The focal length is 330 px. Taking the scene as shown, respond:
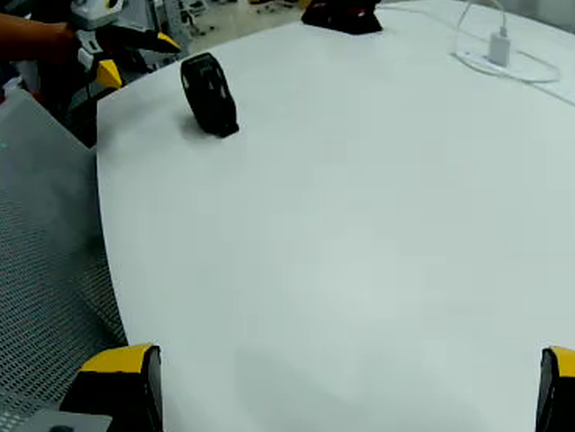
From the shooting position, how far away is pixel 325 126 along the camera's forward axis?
0.342 m

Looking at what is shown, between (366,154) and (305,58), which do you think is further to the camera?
(305,58)

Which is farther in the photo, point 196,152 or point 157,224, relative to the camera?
point 196,152

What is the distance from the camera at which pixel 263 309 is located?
0.210 meters

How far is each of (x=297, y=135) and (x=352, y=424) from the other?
0.274 metres

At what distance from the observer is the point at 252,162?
32.1 cm

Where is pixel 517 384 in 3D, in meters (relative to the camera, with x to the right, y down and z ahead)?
(0.123, 0.100, 0.136)

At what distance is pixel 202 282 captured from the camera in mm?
233

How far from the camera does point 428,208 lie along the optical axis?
0.784 feet

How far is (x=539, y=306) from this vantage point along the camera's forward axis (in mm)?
162

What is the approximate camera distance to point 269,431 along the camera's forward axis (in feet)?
0.507

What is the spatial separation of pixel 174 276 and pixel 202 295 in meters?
0.032

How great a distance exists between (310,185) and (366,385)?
0.563 feet

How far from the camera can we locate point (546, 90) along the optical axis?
13.13 inches

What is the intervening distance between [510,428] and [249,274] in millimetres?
193

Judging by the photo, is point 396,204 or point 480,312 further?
point 396,204

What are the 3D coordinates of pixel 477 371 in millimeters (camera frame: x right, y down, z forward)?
(101, 92, 150)

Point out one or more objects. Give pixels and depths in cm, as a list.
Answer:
- tape measure (208,91): 35.7 cm
